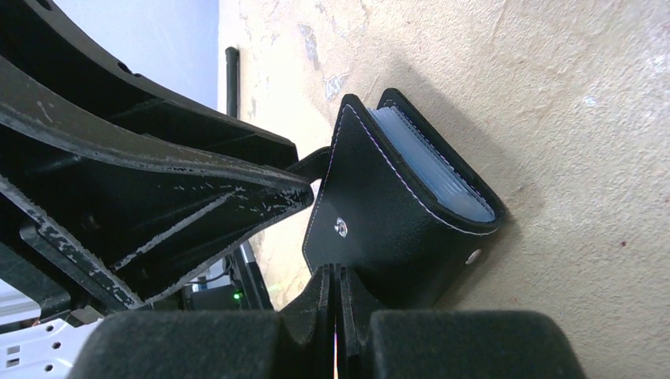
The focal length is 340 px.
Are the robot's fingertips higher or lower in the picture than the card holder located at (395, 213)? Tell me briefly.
The robot's fingertips are lower in the picture.
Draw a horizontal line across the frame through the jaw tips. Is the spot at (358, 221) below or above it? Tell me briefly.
In the frame, the spot at (358, 221) is above the jaw tips.
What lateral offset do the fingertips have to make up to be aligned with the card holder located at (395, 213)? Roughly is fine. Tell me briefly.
For the card holder located at (395, 213): 2 cm right.
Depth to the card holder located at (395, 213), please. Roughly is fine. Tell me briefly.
Around 12 cm.
